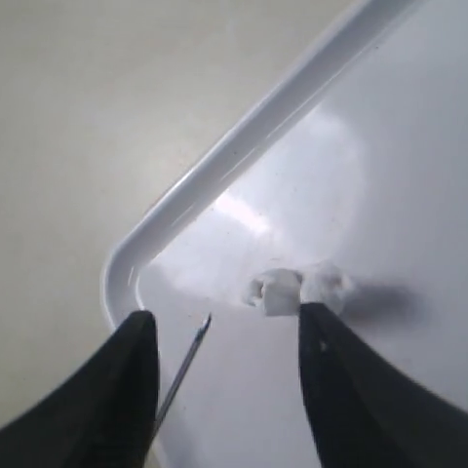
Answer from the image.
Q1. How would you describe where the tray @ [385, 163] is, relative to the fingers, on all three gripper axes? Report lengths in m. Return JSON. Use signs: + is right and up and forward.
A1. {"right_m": 0.063, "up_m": 0.026, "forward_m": 0.082}

